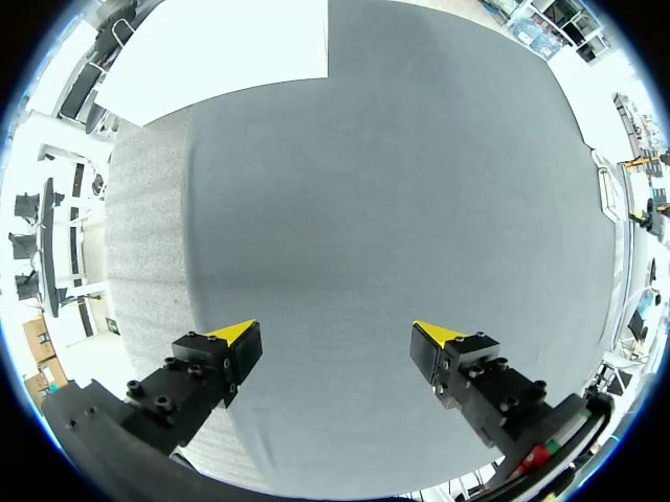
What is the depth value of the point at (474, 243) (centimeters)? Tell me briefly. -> The depth of the point at (474, 243) is 27.0 cm.
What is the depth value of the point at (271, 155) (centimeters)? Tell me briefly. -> The depth of the point at (271, 155) is 26.9 cm.
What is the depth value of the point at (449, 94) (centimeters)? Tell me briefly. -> The depth of the point at (449, 94) is 26.0 cm.
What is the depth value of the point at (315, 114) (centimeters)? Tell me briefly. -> The depth of the point at (315, 114) is 26.6 cm.
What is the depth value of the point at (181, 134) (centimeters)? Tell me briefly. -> The depth of the point at (181, 134) is 26.9 cm.
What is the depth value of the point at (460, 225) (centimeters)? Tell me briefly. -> The depth of the point at (460, 225) is 26.9 cm.
